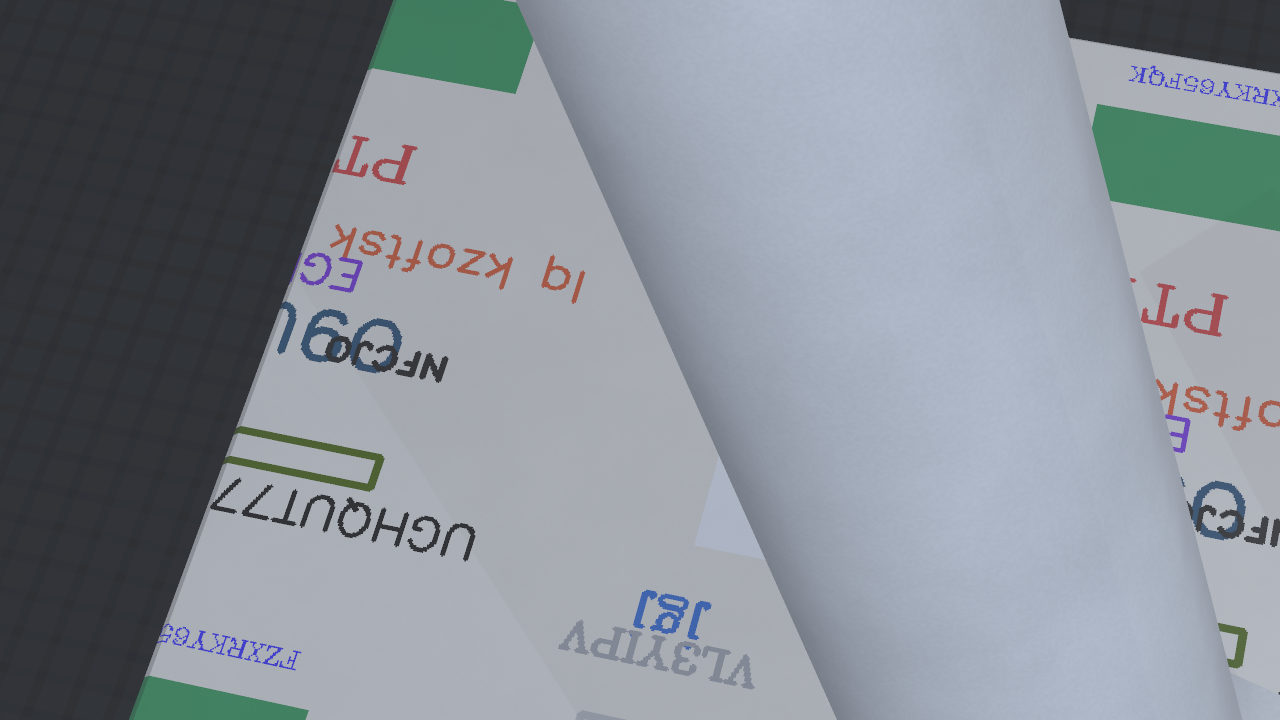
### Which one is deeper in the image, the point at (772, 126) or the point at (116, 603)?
point at (116, 603)

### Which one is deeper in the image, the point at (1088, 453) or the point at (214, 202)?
point at (214, 202)

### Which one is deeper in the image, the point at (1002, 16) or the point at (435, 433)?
point at (435, 433)

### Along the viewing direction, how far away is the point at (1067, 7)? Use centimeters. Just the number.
209.6

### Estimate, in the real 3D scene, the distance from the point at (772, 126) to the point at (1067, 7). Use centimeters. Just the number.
172.8

